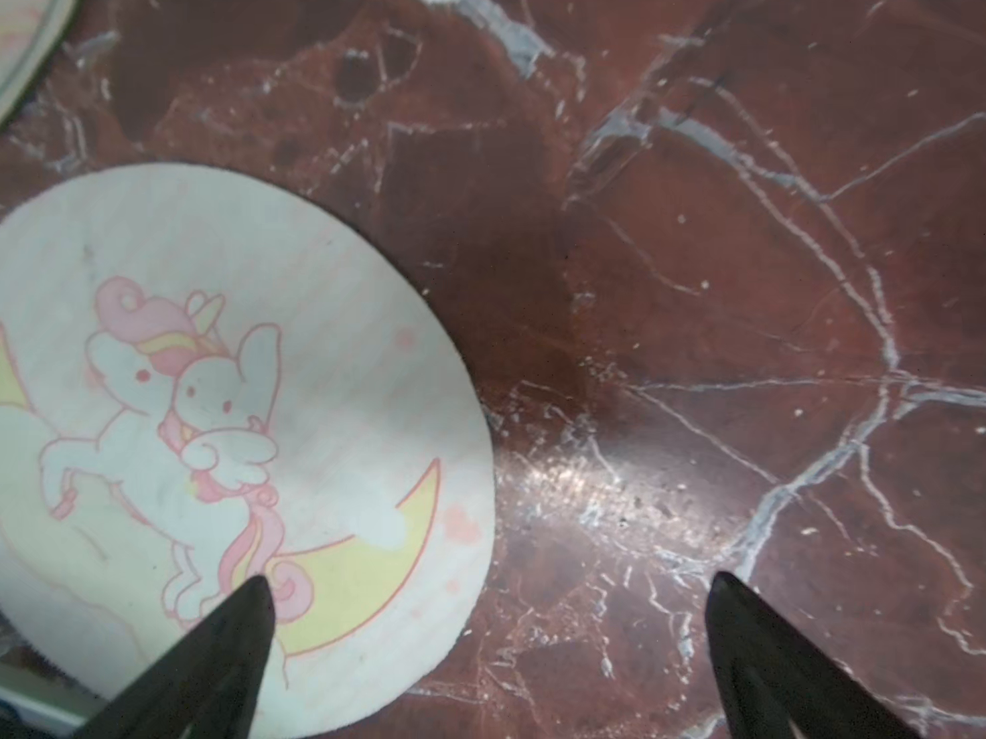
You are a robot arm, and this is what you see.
What's the left-right and up-down distance between where the gripper is pointing and the pale disc seen at <250, 301> in centimetres?
left by 6.8 centimetres / up by 3.9 centimetres

What's the forward offset of the pale disc seen at <250, 301> from the fingertips along the tool axis in centimetres?
5.6 centimetres

